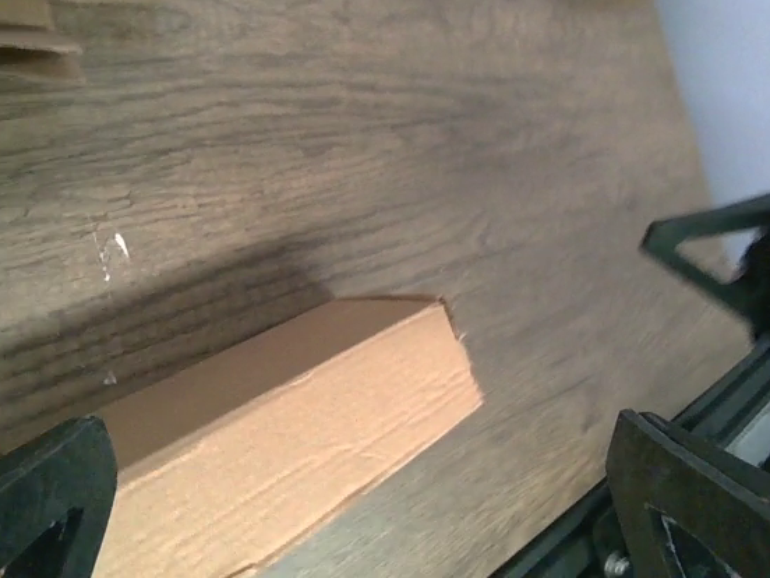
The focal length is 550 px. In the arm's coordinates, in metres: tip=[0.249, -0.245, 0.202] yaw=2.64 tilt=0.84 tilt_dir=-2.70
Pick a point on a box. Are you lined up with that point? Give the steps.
Box: pixel (251, 446)
Where the gripper would land, going straight down: (158, 402)
Error right in the image ~ 0.021 m
Error up in the image ~ -0.013 m
Image right, in the arm's axes = (cos(yaw), sin(yaw)) = (cos(2.64), sin(2.64)) = (-0.877, 0.481)
Image up, in the arm's axes = (-sin(yaw), cos(yaw)) = (-0.481, -0.877)
Move = error right * image right + error up * image up = 0.021 * (-0.877, 0.481) + (-0.013) * (-0.481, -0.877) = (-0.012, 0.022) m
Target = tip + move = (0.249, -0.245) + (-0.012, 0.022) = (0.237, -0.223) m
Distance to move = sqrt((-0.012)**2 + 0.022**2) = 0.025 m
Lined up (within 0.02 m)? 0.025 >= 0.02, so no
